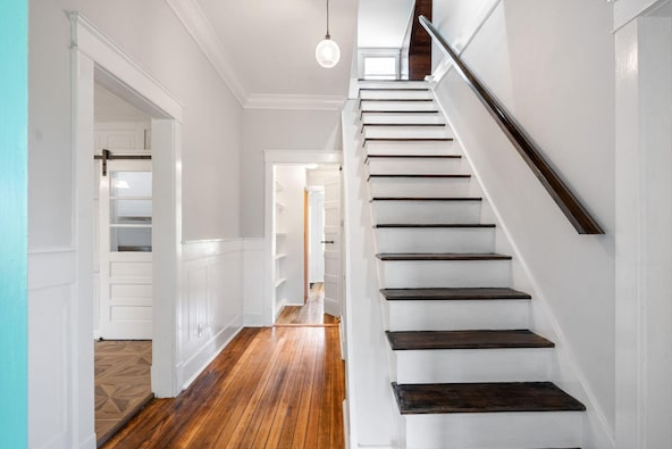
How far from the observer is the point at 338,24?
3.20 metres

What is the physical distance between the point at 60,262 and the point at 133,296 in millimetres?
2689

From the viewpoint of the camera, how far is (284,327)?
4.63 metres

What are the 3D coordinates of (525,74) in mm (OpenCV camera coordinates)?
(1026, -814, 2039)

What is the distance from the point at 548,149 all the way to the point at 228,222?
3249 millimetres

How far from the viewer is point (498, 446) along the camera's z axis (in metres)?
1.50

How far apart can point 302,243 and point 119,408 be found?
12.9 feet

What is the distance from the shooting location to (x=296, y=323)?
4.89m

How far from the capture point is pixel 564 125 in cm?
166

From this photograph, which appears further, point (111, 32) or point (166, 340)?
point (166, 340)

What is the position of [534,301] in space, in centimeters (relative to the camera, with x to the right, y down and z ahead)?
(101, 39, 192)

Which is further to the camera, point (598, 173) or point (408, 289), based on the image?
point (408, 289)

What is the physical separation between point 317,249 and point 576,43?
8.09 m

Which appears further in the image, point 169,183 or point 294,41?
point 294,41

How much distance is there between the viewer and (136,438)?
2.17 metres

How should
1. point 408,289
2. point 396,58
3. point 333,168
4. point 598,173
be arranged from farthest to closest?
point 396,58 > point 333,168 > point 408,289 > point 598,173

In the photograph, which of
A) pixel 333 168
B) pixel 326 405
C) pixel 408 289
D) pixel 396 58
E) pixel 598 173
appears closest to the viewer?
pixel 598 173

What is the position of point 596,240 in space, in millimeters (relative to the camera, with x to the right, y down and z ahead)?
(1007, 61, 1451)

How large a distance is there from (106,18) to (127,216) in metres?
2.66

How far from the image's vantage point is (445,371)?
171cm

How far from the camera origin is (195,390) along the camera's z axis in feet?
9.19

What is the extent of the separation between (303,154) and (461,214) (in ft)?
8.55

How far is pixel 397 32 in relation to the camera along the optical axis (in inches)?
279
